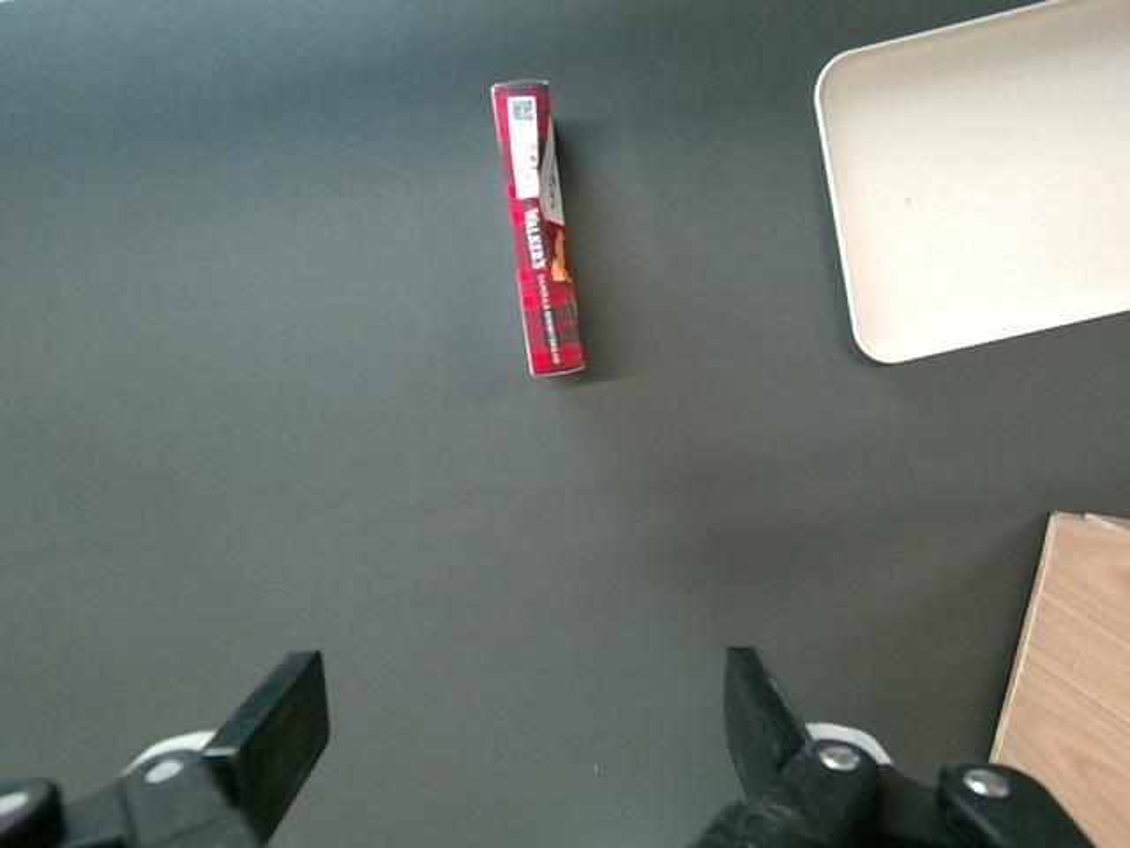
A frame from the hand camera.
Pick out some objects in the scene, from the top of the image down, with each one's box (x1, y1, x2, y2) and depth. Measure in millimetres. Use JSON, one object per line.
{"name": "beige rectangular tray", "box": [816, 0, 1130, 362], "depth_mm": 586}
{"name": "red Walkers shortbread box", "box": [491, 81, 584, 376], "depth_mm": 495}

